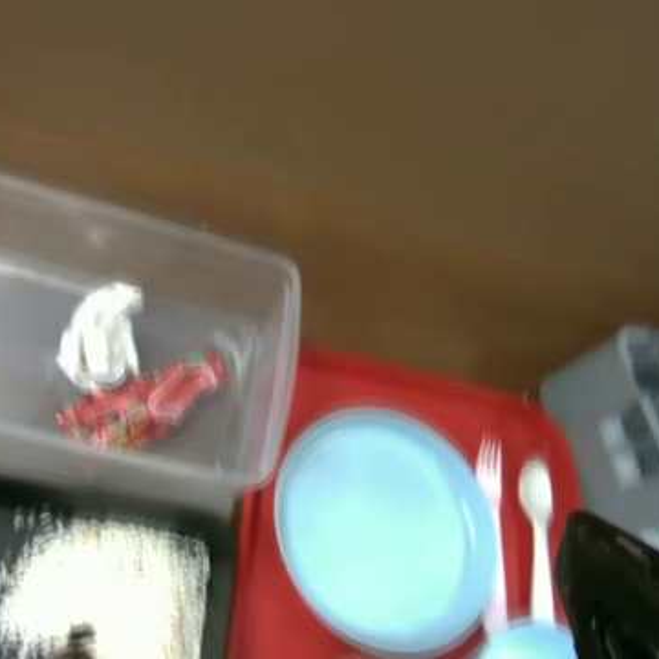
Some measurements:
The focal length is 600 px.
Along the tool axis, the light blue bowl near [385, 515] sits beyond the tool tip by 11.5 inches.
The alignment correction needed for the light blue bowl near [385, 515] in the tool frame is 3.5 inches right and 10.6 inches down.
